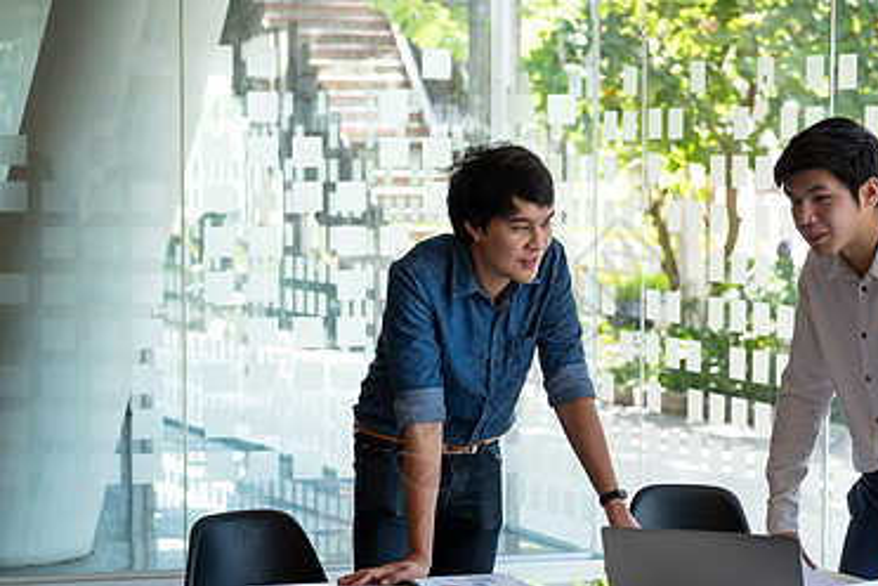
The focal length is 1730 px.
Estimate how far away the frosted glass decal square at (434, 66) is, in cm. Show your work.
Endpoints: (436, 48), (436, 81)
Actual size ≈ 13.0 cm
Size in the image = 81 - 48 = 33 px
Depth = focal length · actual size / size in the image = 1730 · 13.0 / 33 = 681.5 cm
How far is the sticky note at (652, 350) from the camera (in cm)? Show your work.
Endpoints: (653, 331), (651, 364)
Actual size ≈ 13.7 cm
Size in the image = √((653 - 651)² + (364 - 331)²) = 33 px
Depth = focal length · actual size / size in the image = 1730 · 13.7 / 33 = 718.2 cm
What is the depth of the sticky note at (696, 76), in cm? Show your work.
Endpoints: (697, 60), (697, 95)
Actual size ≈ 14.3 cm
Size in the image = 95 - 60 = 35 px
Depth = focal length · actual size / size in the image = 1730 · 14.3 / 35 = 706.8 cm
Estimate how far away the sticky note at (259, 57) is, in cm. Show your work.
Endpoints: (257, 40), (257, 78)
Actual size ≈ 15.0 cm
Size in the image = 78 - 40 = 38 px
Depth = focal length · actual size / size in the image = 1730 · 15.0 / 38 = 682.9 cm
